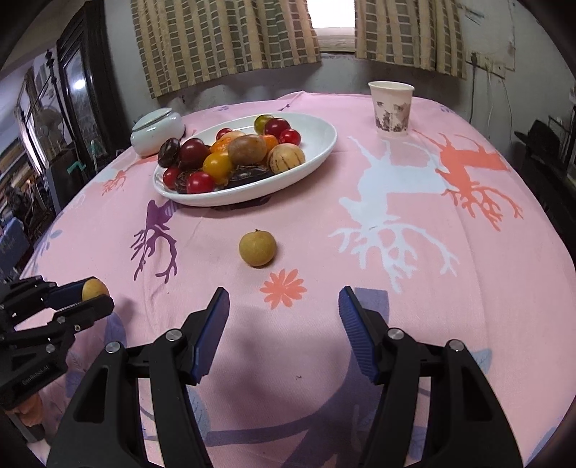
Told to pick the object farther left in the photo, which should the robot choose: the paper cup or the big yellow fruit located at (256, 247)?
1) the big yellow fruit
2) the paper cup
1) the big yellow fruit
Which of the big yellow fruit located at (256, 247) or the paper cup leaves more empty space between itself and the top of the image?
1) the big yellow fruit
2) the paper cup
1) the big yellow fruit
Cutting a taut straight cable from the camera to each object, which object, the paper cup or the big yellow fruit located at (256, 247), gets the shorter cable?
1) the big yellow fruit
2) the paper cup
1) the big yellow fruit
Judging sizes from this photo as if everything were the same distance away, would you underestimate or overestimate the size of the big yellow fruit located at (256, 247) relative to the paper cup?
1) overestimate
2) underestimate
1) overestimate
Putting the big yellow fruit located at (256, 247) into the spot the paper cup currently occupies means moving it which way in the image, right or left?
1) right
2) left
1) right
